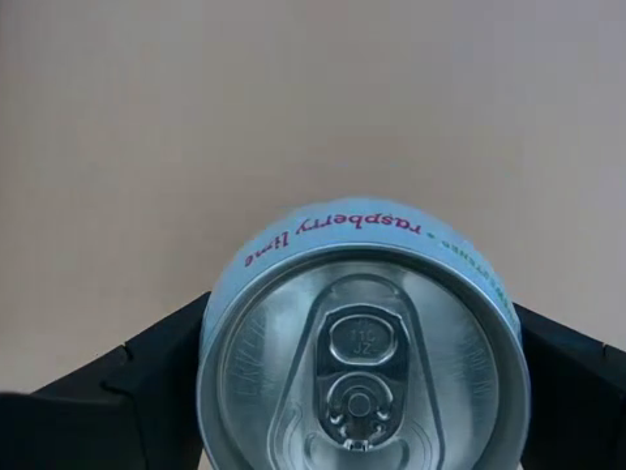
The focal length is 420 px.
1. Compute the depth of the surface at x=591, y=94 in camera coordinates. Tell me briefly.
Roughly 0.220m.
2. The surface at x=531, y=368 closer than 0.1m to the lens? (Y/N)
Y
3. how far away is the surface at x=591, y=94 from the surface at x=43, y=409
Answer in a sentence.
They're about 0.264m apart.
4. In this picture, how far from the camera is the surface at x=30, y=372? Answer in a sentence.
The surface at x=30, y=372 sits about 0.196m away.
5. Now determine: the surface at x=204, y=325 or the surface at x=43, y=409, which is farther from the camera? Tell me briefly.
Probably the surface at x=204, y=325.
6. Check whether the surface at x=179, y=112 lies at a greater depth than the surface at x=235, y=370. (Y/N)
Y
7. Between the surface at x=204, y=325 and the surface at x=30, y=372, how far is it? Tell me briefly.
~0.164m
